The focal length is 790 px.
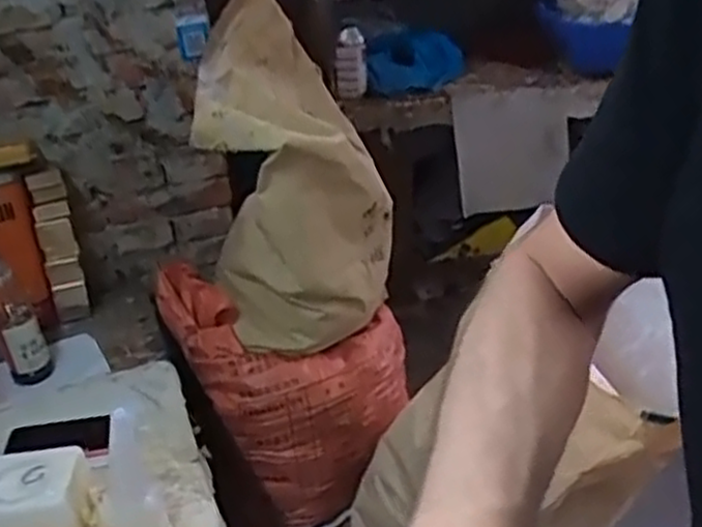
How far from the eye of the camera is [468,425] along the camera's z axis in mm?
392

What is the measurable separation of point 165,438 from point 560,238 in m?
0.745

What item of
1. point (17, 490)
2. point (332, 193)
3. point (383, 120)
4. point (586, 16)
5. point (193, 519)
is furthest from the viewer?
point (586, 16)

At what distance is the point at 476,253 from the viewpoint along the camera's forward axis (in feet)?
8.698

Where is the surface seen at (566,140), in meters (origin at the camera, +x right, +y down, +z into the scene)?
(0.650, -0.371, 2.443)

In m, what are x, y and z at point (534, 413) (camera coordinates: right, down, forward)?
(0.089, 0.073, 0.389)

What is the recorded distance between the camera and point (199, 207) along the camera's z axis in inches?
58.98

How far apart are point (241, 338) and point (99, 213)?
34.3cm

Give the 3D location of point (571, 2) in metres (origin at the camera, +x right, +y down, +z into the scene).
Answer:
(0.706, -0.837, 2.619)

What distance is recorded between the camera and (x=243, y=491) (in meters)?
1.411

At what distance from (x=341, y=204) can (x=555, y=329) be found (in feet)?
2.810

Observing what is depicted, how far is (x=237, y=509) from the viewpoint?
140.1 cm

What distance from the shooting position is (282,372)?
1365 mm

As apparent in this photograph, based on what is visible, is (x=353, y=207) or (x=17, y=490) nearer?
(x=17, y=490)

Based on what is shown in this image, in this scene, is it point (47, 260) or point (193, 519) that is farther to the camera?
point (47, 260)

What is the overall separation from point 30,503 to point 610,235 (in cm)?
67.6

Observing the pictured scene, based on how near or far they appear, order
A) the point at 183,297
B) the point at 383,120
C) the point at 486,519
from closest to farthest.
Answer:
the point at 486,519
the point at 183,297
the point at 383,120

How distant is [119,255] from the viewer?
4.711ft

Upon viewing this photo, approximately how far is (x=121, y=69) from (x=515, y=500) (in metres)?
1.174

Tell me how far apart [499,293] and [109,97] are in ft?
3.491

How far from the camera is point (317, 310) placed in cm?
132.3

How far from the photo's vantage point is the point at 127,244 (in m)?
1.439

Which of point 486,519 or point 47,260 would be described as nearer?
point 486,519
